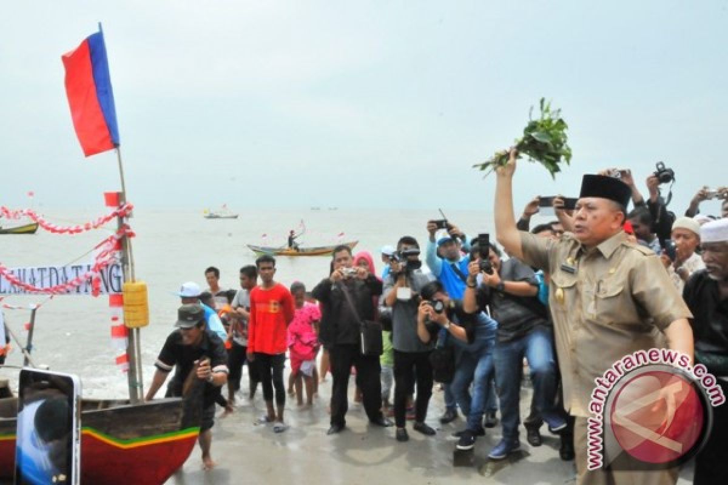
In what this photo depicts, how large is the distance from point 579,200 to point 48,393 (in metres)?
3.06

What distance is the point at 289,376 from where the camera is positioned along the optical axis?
8.18 m

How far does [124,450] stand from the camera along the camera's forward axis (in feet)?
14.8

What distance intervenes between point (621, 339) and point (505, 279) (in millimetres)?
2565

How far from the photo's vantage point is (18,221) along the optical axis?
29.7 feet

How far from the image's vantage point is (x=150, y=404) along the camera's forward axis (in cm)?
455

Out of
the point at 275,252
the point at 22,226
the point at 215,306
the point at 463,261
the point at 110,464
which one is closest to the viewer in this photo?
the point at 110,464

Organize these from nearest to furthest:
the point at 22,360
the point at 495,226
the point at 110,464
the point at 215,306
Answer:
the point at 495,226 → the point at 110,464 → the point at 215,306 → the point at 22,360

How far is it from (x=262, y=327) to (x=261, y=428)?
47.0 inches

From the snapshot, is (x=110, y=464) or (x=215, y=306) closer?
(x=110, y=464)

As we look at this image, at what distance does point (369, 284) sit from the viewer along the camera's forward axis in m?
6.32

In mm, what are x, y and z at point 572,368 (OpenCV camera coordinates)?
(1050, 635, 2838)

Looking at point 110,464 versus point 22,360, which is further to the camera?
point 22,360

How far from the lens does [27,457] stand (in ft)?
10.3

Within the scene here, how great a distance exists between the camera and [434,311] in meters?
5.46

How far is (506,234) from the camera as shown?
3033 mm

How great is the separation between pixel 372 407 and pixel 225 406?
1890mm

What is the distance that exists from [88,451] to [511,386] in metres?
3.59

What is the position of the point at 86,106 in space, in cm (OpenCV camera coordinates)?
(-271, -133, 551)

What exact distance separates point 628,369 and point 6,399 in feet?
18.5

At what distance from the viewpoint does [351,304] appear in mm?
6188

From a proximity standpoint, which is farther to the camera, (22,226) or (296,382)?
(22,226)

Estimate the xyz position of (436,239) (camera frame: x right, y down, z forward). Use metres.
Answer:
(0.81, -0.04, 6.29)
